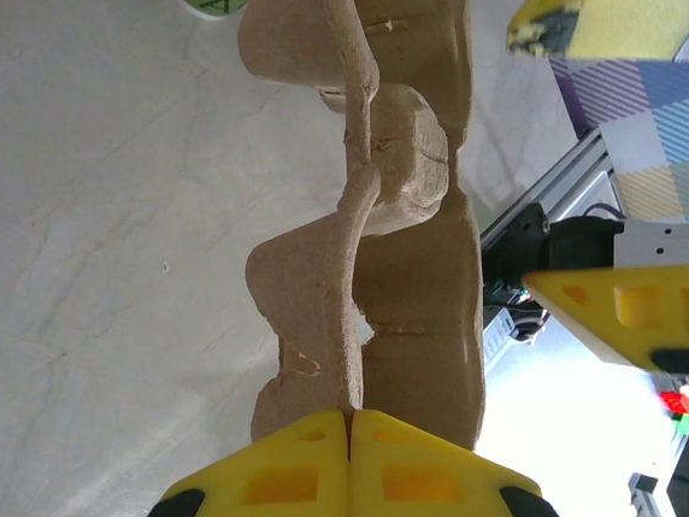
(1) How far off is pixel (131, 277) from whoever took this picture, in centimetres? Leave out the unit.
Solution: 34.3
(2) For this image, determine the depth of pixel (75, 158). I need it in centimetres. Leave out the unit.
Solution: 32.5
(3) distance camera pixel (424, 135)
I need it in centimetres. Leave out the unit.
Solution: 12.5
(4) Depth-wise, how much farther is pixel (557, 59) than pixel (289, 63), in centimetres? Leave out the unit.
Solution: 58.6
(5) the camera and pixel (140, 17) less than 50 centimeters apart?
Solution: Yes.
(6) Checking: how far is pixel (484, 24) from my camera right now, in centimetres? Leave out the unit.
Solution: 58.2
